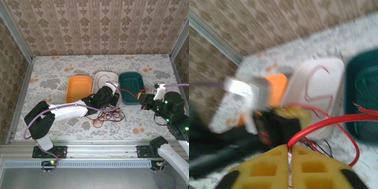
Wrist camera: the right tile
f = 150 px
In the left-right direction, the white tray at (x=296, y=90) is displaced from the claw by 31 mm right.
